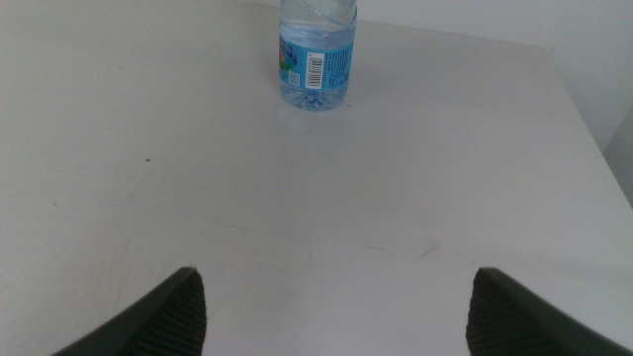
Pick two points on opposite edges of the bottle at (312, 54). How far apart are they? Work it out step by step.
Actual size ≈ 6.1 cm
Edge pixels: (279, 53), (351, 56)
Size in the image = √((351 − 279)² + (56 − 53)²) = 72 px
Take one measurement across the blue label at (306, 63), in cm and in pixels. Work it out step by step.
Actual size ≈ 6.1 cm
Edge pixels: (279, 62), (350, 67)
Size in the image = √((350 − 279)² + (67 − 62)²) = 71 px
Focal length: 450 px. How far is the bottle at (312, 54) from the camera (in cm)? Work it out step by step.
Depth = focal length × actual size / size in the image = 450 × 6.1 / 72 = 38.1 cm
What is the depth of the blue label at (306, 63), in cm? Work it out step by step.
Depth = focal length × actual size / size in the image = 450 × 6.1 / 71 = 38.7 cm
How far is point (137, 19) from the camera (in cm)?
51.1
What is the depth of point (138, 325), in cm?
8.4
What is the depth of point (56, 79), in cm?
40.3
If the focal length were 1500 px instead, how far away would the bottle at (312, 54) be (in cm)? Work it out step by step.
Depth = focal length × actual size / size in the image = 1500 × 6.1 / 72 = 127.1 cm
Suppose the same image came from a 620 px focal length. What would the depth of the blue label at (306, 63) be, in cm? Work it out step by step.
Depth = focal length × actual size / size in the image = 620 × 6.1 / 71 = 53.3 cm
